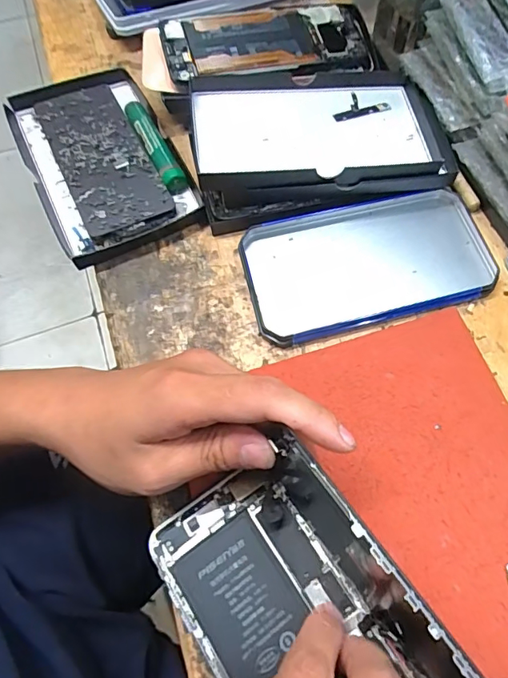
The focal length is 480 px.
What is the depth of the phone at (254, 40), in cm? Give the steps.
Edge pixels: (163, 54), (369, 35)
Real size parallel to the image plane ≈ 17.7 cm
Size in pixels = sqrt((369 - 163)^2 + (54 - 35)^2) = 207 px
Distance from the camera = focal length * real size / size in pixels = 480 * 17.7 / 207 = 41.0 cm
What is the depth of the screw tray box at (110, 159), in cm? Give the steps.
Edge pixels: (68, 79), (140, 246)
Real size parallel to the image plane ≈ 14.6 cm
Size in pixels = sqrt((140 - 68)^2 + (246 - 79)^2) = 182 px
Distance from the camera = focal length * real size / size in pixels = 480 * 14.6 / 182 = 38.5 cm
